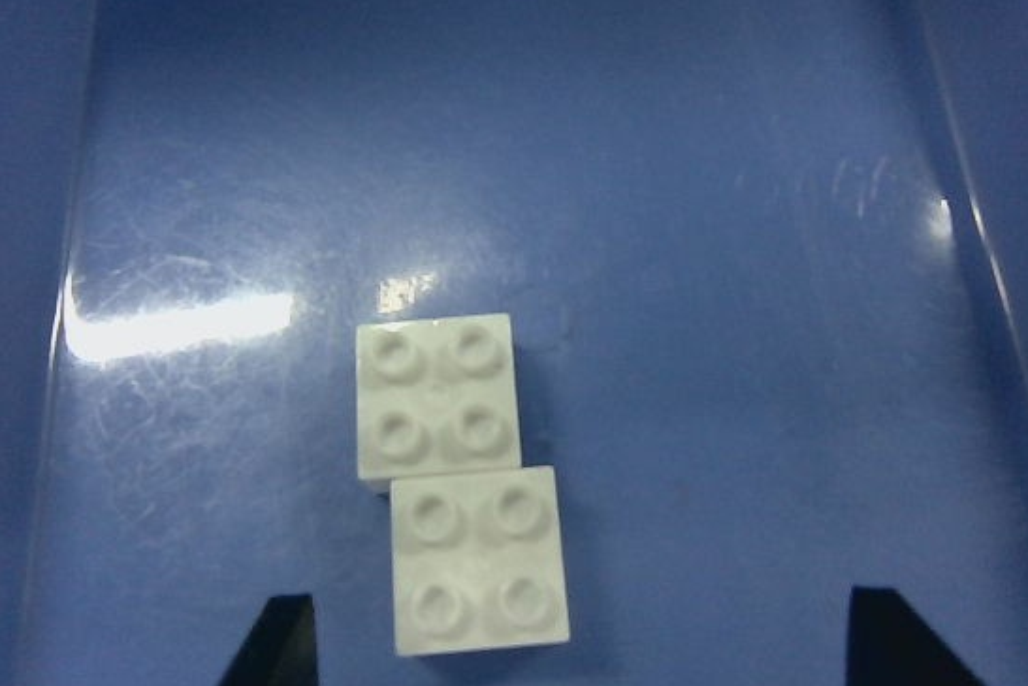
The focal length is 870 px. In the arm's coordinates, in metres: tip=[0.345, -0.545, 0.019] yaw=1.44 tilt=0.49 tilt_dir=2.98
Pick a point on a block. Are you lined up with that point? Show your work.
Block: pixel (477, 545)
Where the gripper would land: (578, 617)
Offset right in the image ≈ -0.018 m
Offset up in the image ≈ 0.014 m
Image right, in the arm's axes = (cos(yaw), sin(yaw)) = (cos(1.44), sin(1.44)) = (0.130, 0.991)
Image up, in the arm's axes = (-sin(yaw), cos(yaw)) = (-0.991, 0.130)
Move = offset right × image right + offset up × image up = -0.018 × (0.130, 0.991) + 0.014 × (-0.991, 0.130) = (-0.016, -0.016) m
Goal = tip + move = (0.345, -0.545) + (-0.016, -0.016) = (0.329, -0.561) m
Length of the move = √((-0.016)² + (-0.016)²) = 0.023 m
Lined up (within 0.02 m)? 0.023 ≥ 0.02, so no
